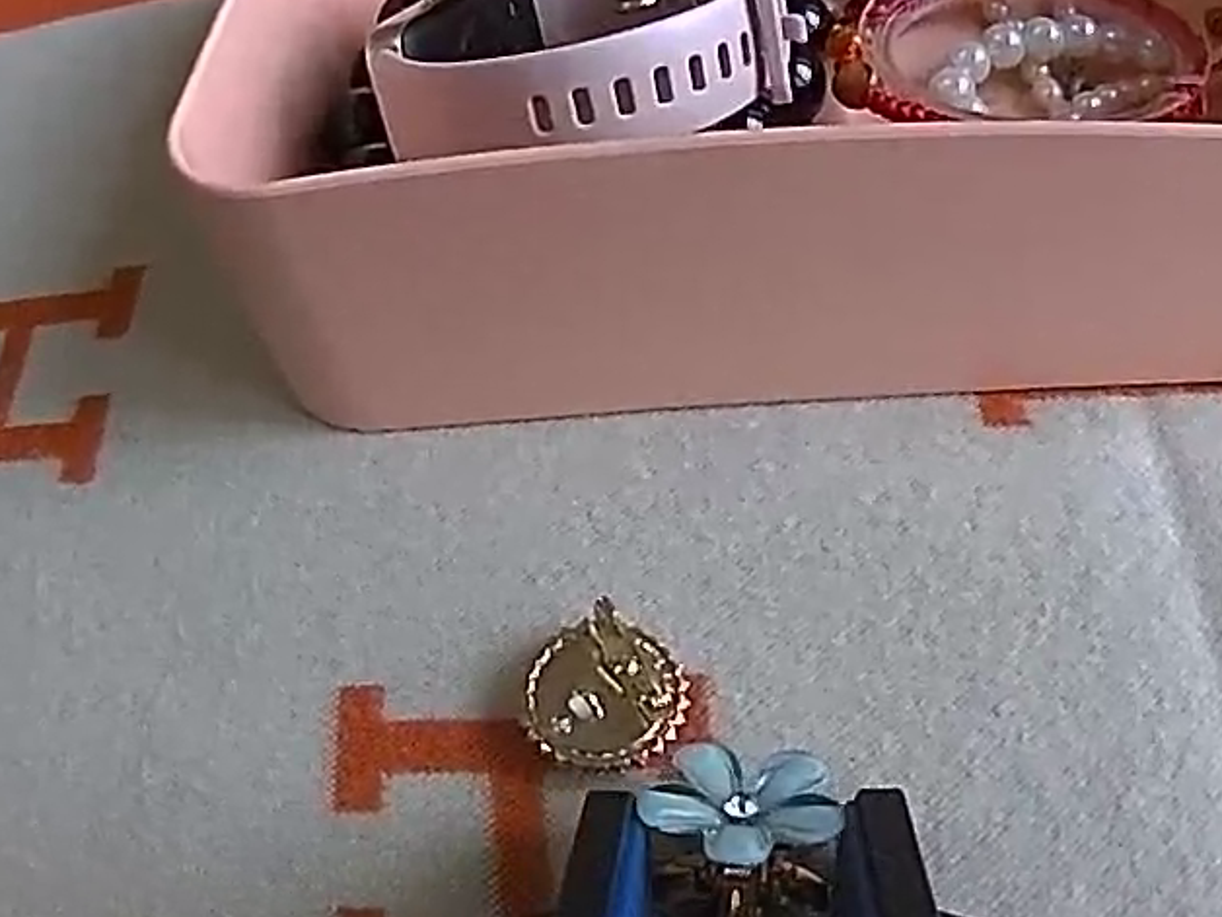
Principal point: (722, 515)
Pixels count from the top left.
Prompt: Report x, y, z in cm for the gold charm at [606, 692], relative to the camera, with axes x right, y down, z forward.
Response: (-1.3, 1.8, 13.6)

